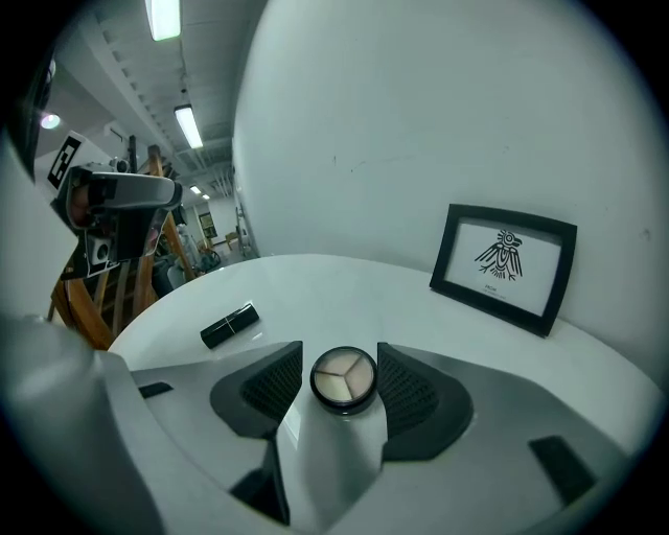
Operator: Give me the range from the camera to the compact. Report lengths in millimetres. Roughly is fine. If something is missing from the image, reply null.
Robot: 87 mm
